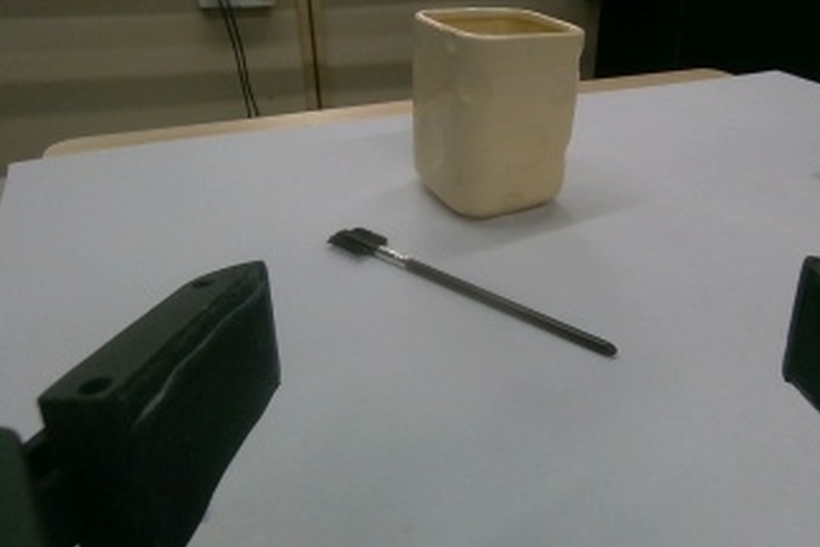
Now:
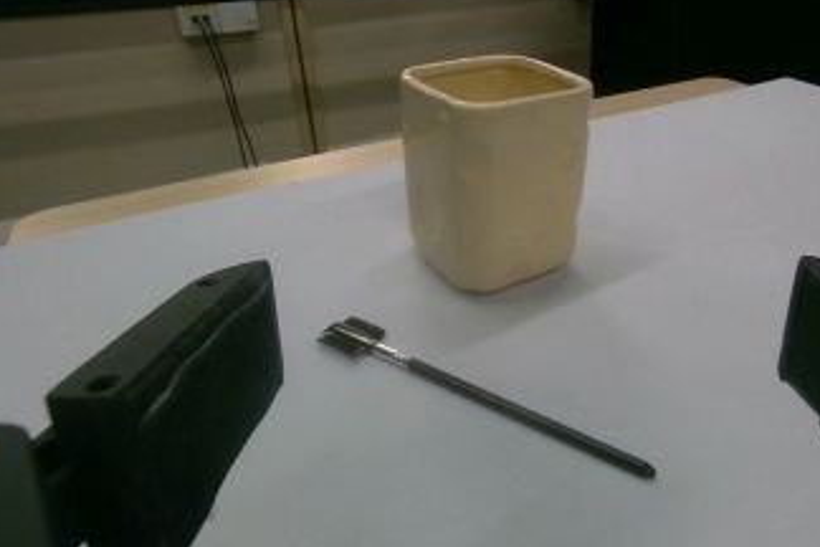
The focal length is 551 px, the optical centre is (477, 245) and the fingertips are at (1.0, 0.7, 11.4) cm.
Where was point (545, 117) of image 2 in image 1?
[541, 55]
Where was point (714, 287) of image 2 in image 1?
[687, 228]
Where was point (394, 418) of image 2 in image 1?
[392, 302]
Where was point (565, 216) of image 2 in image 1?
[555, 151]
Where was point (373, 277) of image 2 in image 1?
[377, 201]
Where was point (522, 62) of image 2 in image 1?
[523, 14]
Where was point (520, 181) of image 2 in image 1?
[515, 110]
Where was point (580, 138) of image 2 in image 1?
[571, 79]
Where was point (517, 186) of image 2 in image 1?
[512, 115]
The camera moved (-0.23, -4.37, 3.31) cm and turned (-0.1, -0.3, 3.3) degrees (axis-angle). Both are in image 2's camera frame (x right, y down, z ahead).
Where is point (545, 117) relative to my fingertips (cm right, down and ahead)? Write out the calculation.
Match in image 1: (541, 55)
Lens distortion: small
Corrected for the turn = (541, 55) rotated by (0.1, 0.3, -3.3) degrees = (533, 50)
Parallax in y = 50 - 117 = -67 px
Pixels from centre = 50 - 245 = -195 px
Depth = (focal length * move down - pixels from centre * move ahead) / parallax = (551 * (-4.37) - (-195) * 3.31) / (-67) = (-2407.87 - (-645.45)) / (-67) = -1762.42 / (-67) = 26.3 cm
Right of the camera = (x - centre x) * depth / focal length = (545 - 477) * 26.3 / 551 = 3.2 cm
Down from the camera = (y - centre y) * depth / focal length = (117 - 245) * 26.3 / 551 = -6.1 cm
From the fingertips = (right, down, depth) - fingertips = (3.2, -6.1, 26.3) - (1.0, 0.7, 11.4) = (2.2, -6.8, 14.9) cm
Between the fingers? no
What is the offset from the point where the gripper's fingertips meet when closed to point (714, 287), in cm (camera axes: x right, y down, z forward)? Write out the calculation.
Match in image 1: (687, 228)
Lens distortion: small
Corrected for the turn = (687, 228) rotated by (0.1, 0.3, -3.3) degrees = (689, 215)
Parallax in y = 215 - 287 = -72 px
Pixels from centre = 215 - 245 = -30 px
Depth = (focal length * move down - pixels from centre * move ahead) / parallax = (551 * (-4.37) - (-30) * 3.31) / (-72) = (-2407.87 - (-99.3)) / (-72) = -2308.57 / (-72) = 32.1 cm
Right of the camera = (x - centre x) * depth / focal length = (714 - 477) * 32.1 / 551 = 13.8 cm
Down from the camera = (y - centre y) * depth / focal length = (287 - 245) * 32.1 / 551 = 2.4 cm
From the fingertips = (right, down, depth) - fingertips = (13.8, 2.4, 32.1) - (1.0, 0.7, 11.4) = (12.8, 1.7, 20.7) cm
Between the fingers? no
